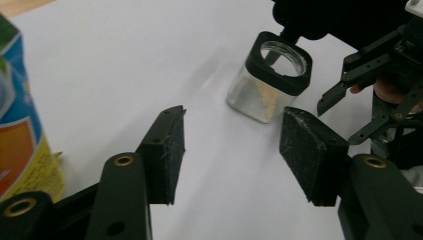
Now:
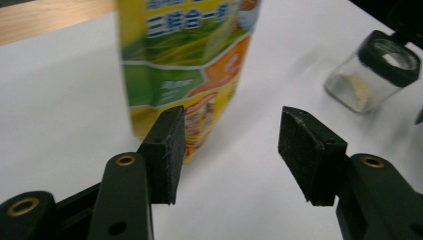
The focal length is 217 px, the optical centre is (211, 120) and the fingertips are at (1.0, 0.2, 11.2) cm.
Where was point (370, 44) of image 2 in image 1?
[254, 54]
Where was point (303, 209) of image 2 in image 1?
out of view
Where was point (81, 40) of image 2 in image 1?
out of view
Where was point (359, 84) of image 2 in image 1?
[265, 89]
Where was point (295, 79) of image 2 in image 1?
[194, 97]
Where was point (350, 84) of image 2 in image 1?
[256, 89]
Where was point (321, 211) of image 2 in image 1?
out of view
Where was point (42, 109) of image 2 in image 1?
out of view
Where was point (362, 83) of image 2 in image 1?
[267, 88]
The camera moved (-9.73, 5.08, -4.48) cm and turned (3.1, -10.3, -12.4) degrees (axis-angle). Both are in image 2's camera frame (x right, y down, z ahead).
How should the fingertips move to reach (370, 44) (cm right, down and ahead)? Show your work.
Match in image 1: (254, 54)
Lens distortion: small
Without the rotation = (254, 54) rotated by (-3.1, 10.3, 12.4) degrees = (308, 79)
Disparity in x = 308 - 370 = -62 px
Pixels from centre = 308 - 211 = 97 px
Depth = (focal length × move right - pixels from centre × move ahead) / disparity = (217 × (-9.73) - 97 × (-4.48)) / (-62) = (-2111.41 - (-434.56)) / (-62) = -1676.85 / (-62) = 27.0 cm
Right of the camera ≈ 20.0 cm
Down from the camera ≈ -9.5 cm
From the fingertips = (right, down, depth) - fingertips = (20.0, -9.5, 27.0) - (1.0, 0.2, 11.2) = (19.0, -9.7, 15.8) cm
Would the fingertips close on that exact spot? no
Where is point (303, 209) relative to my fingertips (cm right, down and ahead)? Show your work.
Match in image 1: out of view, so can't triangulate
Depth ≈ 22.6 cm
Right of the camera ≈ 9.7 cm
Down from the camera ≈ 9.4 cm
From the fingertips = (right, down, depth) - fingertips = (9.7, 9.4, 22.6) - (1.0, 0.2, 11.2) = (8.7, 9.2, 11.4) cm
Would the fingertips close on that exact spot? no
